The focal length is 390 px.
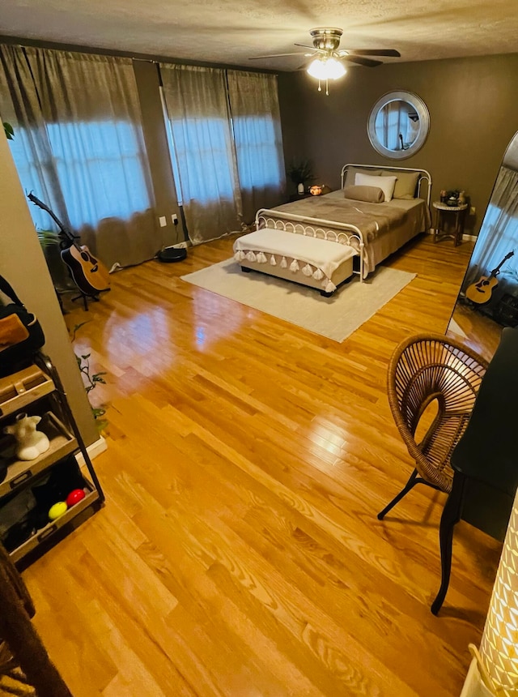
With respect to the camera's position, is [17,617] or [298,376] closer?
[17,617]

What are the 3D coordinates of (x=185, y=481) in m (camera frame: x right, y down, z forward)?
(-0.37, 0.67, 1.96)

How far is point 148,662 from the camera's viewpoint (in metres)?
1.31

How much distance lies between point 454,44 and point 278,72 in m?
2.83

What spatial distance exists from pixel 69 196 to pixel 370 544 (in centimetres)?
413

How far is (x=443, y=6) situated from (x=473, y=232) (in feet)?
10.3

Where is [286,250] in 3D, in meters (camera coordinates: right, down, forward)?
(0.26, -0.95, 3.75)

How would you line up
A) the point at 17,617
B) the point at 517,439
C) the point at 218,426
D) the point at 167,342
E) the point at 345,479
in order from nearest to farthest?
the point at 17,617 < the point at 517,439 < the point at 345,479 < the point at 218,426 < the point at 167,342

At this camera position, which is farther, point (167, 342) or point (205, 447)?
point (167, 342)

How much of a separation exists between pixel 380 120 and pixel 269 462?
5.05m

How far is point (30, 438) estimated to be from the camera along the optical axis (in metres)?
1.50

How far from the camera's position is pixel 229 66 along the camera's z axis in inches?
196

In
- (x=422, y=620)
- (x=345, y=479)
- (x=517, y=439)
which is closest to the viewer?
(x=517, y=439)

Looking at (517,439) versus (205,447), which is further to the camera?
(205,447)

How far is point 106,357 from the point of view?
302 cm

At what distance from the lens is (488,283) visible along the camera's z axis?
198 cm

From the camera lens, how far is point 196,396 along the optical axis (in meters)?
2.55

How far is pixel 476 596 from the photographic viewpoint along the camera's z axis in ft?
4.72

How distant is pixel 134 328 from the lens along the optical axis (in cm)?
342

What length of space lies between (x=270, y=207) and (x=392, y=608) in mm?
5831

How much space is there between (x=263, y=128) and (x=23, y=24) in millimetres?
3502

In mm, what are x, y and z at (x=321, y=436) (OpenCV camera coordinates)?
(356, 498, 2189)

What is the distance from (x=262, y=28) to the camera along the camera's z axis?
9.59 feet
